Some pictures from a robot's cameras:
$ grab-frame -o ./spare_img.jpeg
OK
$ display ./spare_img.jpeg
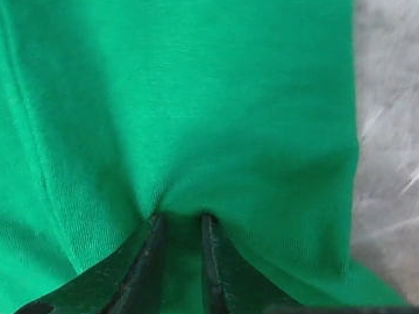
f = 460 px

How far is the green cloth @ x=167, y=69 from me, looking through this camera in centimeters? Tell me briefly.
Maybe 13.1 cm.
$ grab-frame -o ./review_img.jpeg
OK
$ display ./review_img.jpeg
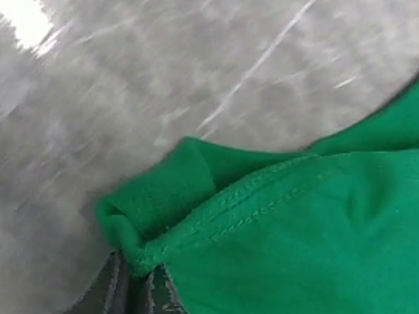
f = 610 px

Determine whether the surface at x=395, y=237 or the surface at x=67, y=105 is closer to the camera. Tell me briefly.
Looks like the surface at x=67, y=105.
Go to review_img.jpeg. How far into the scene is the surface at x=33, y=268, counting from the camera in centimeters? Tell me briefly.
Estimated at 15.9 cm.
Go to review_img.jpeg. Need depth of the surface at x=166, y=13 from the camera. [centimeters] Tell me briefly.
Close to 16.2 cm.
